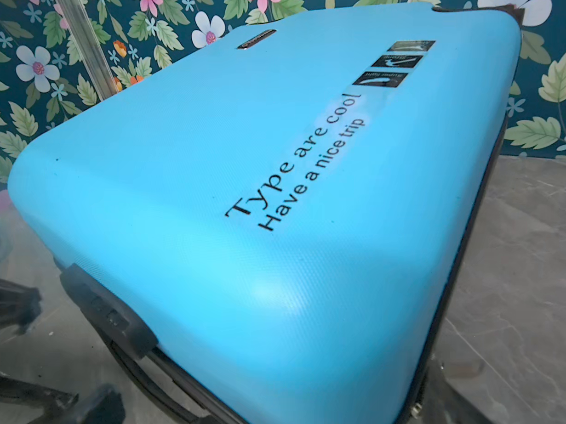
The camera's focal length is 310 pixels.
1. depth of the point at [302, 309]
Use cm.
approx. 9.5 centimeters
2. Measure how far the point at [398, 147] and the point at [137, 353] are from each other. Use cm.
approx. 14.9 centimeters
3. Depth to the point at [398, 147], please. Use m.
approx. 0.143 meters
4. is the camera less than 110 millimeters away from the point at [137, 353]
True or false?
false
